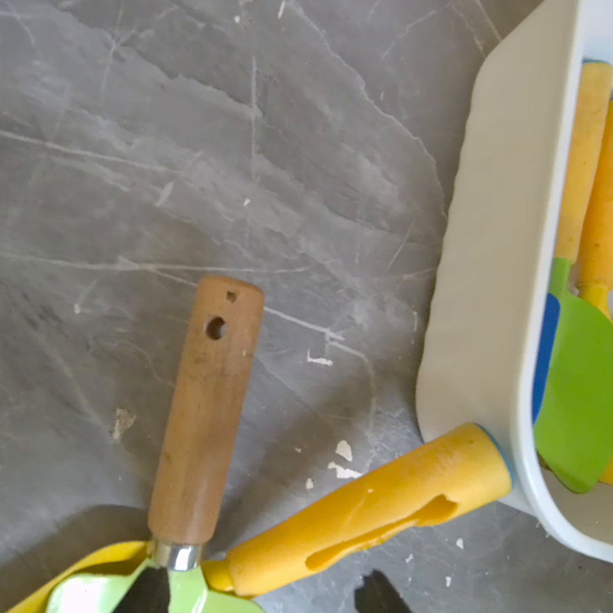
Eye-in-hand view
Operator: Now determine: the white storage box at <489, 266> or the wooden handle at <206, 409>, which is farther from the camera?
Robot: The white storage box is further away.
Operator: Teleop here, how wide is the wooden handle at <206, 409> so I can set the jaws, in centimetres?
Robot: roughly 2 centimetres
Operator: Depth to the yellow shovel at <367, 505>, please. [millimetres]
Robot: Roughly 140 millimetres from the viewpoint.
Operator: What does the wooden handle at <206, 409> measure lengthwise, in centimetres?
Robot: I'd put the wooden handle at <206, 409> at 8 centimetres.
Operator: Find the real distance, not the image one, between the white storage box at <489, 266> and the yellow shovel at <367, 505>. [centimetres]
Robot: They're about 10 centimetres apart.
